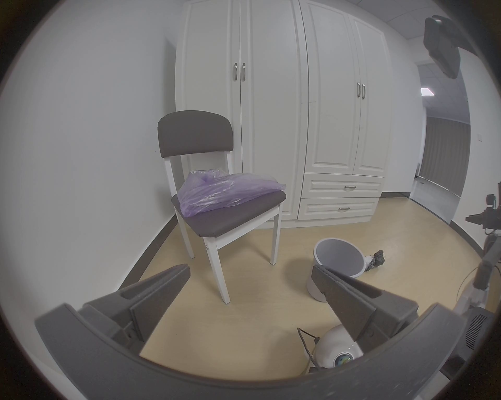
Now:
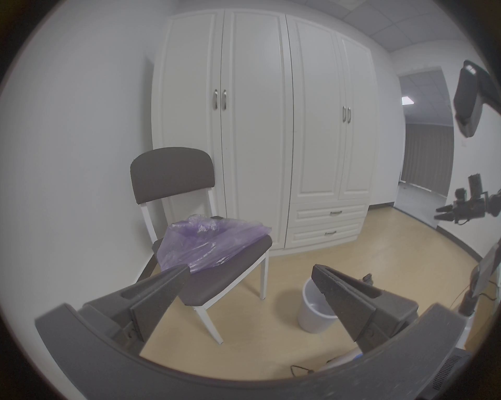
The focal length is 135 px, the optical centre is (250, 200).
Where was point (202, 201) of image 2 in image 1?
[221, 164]
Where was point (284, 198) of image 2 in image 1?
[298, 166]
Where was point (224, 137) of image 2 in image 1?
[243, 105]
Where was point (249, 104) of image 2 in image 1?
[267, 76]
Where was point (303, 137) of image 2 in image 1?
[318, 109]
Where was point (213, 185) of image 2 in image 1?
[231, 149]
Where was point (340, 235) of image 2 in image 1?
[354, 213]
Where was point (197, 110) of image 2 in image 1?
[218, 81]
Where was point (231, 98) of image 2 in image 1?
[249, 71]
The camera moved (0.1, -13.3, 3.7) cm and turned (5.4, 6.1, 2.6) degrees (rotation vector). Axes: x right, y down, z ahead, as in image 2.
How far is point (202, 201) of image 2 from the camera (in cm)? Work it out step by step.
Match in image 1: (221, 164)
Lens distortion: small
Corrected for the turn = (221, 164) rotated by (-5.4, -6.1, -2.6) degrees = (205, 178)
Disparity in y = 178 - 201 = -23 px
Pixels from centre = 178 - 200 = -22 px
Depth = (focal length × move down - pixels from centre × move ahead) / disparity = (135 × (-13.3) - (-22) × 3.7) / (-23) = (-1795.5 - (-81.4)) / (-23) = -1714.1 / (-23) = 74.5 cm
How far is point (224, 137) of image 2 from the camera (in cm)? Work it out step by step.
Match in image 1: (243, 105)
Lens distortion: too large to triangulate
Depth by eye ≈ 66.5 cm
